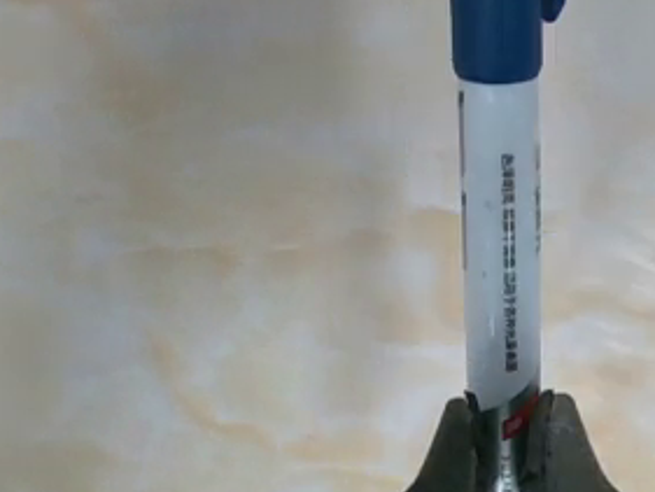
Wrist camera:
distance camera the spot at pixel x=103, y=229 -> 7.9 inches
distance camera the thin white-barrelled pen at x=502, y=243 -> 5.0 inches
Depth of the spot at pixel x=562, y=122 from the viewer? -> 7.5 inches
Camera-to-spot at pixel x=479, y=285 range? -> 5.1 inches
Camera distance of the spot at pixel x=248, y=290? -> 8.0 inches
